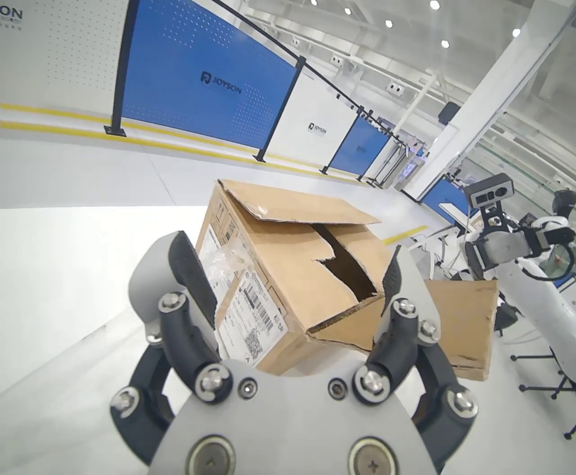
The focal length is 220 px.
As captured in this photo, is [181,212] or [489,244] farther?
[181,212]

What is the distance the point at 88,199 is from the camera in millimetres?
1060

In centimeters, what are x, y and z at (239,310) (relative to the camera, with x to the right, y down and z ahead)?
(-6.8, 9.1, 26.6)

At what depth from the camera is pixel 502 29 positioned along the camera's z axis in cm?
461.9

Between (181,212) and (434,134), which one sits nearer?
(181,212)

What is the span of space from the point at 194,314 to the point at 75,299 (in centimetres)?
29.1

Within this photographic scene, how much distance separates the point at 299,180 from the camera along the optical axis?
2.942 m

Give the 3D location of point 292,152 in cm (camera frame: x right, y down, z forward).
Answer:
(-1.5, -118.0, 297.6)

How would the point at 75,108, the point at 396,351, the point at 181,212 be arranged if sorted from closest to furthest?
the point at 396,351 < the point at 181,212 < the point at 75,108

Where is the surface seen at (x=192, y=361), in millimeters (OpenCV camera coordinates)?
(-33, 41, 69)

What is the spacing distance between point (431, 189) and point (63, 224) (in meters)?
7.391

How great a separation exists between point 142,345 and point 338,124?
11.252 feet

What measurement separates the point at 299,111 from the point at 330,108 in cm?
50.7

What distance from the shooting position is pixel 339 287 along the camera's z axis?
0.854ft

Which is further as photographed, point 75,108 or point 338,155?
point 338,155

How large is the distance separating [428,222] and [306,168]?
3.296 metres

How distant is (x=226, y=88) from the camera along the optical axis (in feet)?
6.214

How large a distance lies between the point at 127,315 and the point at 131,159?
1.665m

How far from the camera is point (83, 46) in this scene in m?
1.178

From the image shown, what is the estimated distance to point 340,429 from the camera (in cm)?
5.6

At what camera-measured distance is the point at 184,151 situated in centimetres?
193.5

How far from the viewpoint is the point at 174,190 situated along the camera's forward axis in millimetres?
1467

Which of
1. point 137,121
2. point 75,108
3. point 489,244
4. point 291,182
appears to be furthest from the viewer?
point 291,182
